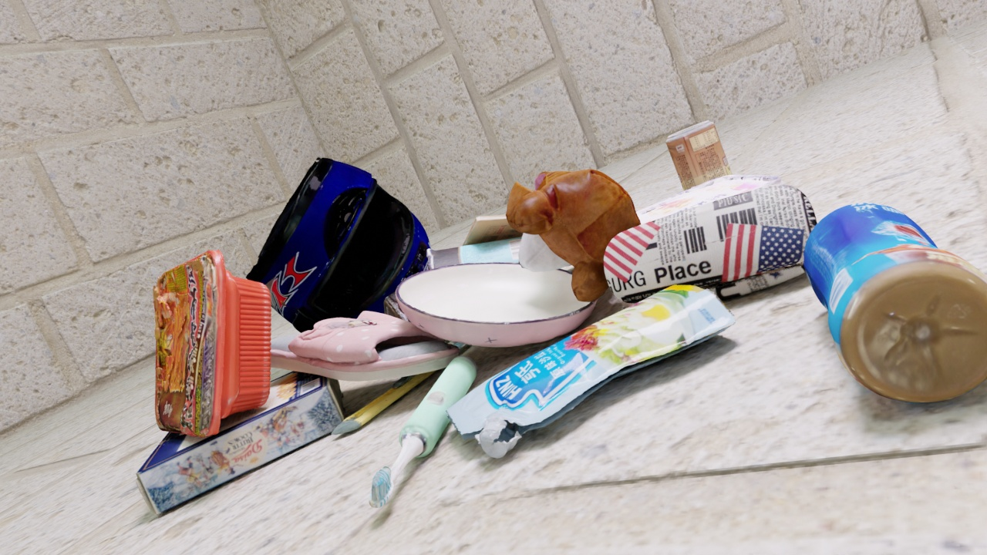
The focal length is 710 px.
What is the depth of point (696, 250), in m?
0.509
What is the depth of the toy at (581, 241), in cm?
68.2
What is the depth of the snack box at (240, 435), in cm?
71.5
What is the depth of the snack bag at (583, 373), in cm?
48.1
